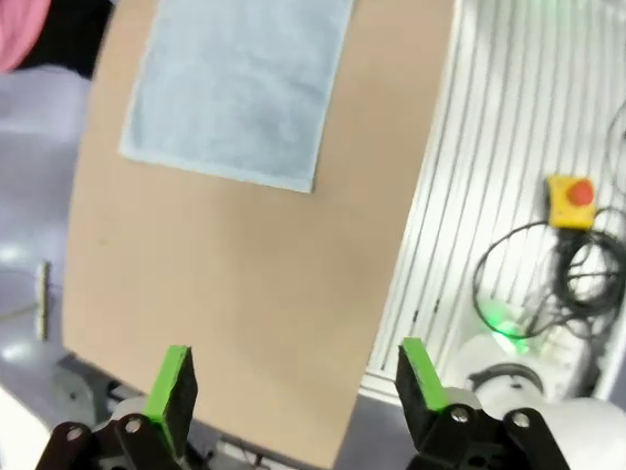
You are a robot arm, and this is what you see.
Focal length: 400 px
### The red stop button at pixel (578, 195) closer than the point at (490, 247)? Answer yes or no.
Yes.

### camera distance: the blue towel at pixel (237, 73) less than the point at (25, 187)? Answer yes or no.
Yes.

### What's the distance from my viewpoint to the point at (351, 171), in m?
0.535 m.

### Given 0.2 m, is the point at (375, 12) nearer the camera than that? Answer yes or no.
No.

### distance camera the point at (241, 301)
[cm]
59.4 cm.

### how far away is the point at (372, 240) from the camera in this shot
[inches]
21.1 in.

